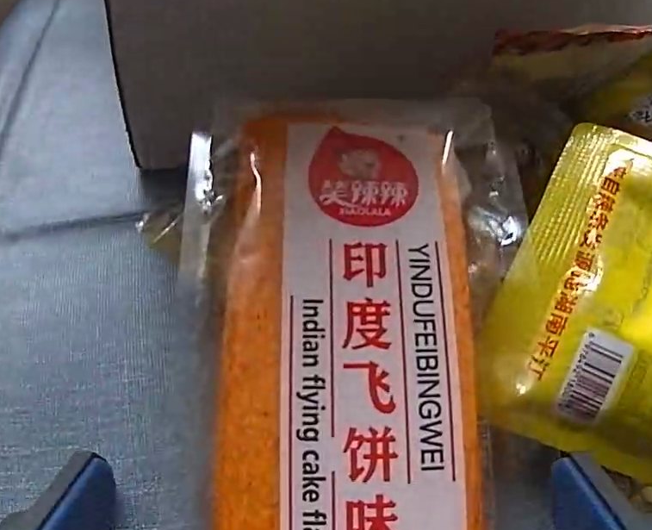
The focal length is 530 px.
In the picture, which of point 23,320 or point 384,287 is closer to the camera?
point 384,287

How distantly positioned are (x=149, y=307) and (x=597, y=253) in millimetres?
118

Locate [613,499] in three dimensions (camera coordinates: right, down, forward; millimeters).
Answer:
(55, 44, 83)

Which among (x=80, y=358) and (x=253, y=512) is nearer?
(x=253, y=512)

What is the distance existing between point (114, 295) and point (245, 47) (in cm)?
8.2

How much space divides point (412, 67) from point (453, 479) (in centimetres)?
13.5

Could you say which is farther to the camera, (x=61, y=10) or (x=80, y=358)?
(x=61, y=10)

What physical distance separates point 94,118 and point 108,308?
93 mm

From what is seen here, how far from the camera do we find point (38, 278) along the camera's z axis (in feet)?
0.47

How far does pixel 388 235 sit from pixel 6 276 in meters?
0.12

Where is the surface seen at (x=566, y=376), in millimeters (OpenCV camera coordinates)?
(54, 24, 109)

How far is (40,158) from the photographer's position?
176 millimetres

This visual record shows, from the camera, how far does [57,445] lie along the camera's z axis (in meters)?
0.12

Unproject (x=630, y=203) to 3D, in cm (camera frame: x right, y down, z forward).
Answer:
(7.8, -1.7, 11.9)

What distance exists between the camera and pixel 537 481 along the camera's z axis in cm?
11.9

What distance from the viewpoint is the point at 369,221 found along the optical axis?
4.66 inches

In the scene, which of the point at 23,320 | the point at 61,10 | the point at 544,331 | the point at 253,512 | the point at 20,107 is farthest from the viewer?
the point at 61,10

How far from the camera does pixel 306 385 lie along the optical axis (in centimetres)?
10.2

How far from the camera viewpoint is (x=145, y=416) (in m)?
0.12

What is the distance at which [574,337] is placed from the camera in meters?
0.11

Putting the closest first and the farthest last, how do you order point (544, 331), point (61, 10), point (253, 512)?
1. point (253, 512)
2. point (544, 331)
3. point (61, 10)

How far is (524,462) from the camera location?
0.12 metres

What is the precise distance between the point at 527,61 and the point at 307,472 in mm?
126
